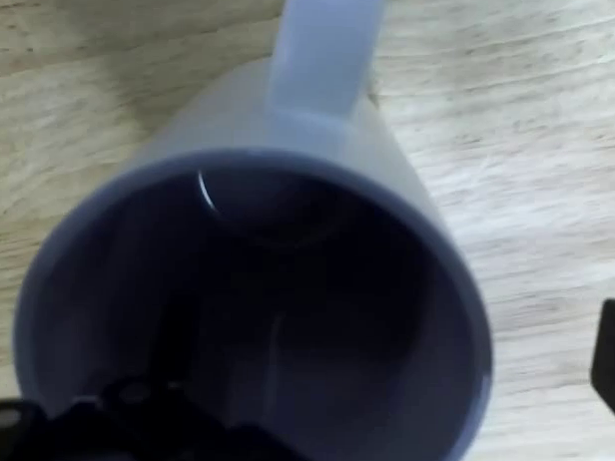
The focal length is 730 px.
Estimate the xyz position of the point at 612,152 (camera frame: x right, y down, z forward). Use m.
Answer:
(0.098, -0.025, 0.243)

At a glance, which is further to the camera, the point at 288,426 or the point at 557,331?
the point at 557,331

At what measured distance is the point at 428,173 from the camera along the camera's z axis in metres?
0.247

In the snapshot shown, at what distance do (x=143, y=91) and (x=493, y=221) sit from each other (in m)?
0.126

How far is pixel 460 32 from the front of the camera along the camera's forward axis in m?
0.229

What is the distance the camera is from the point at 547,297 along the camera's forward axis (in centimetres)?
26.5

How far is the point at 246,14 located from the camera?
22.7 centimetres

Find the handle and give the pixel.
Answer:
(334, 7)

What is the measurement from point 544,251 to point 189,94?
0.133 meters

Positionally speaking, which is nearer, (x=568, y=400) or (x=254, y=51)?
(x=254, y=51)

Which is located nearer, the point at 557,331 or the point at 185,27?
the point at 185,27

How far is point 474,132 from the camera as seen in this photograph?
0.792 ft

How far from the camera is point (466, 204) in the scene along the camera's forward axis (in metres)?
0.251

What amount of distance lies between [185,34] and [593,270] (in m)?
0.161

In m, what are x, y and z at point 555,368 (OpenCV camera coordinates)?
(0.092, 0.052, 0.277)

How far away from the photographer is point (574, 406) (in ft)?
0.933

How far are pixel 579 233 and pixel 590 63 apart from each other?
0.191 feet

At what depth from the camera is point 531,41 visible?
22.9cm
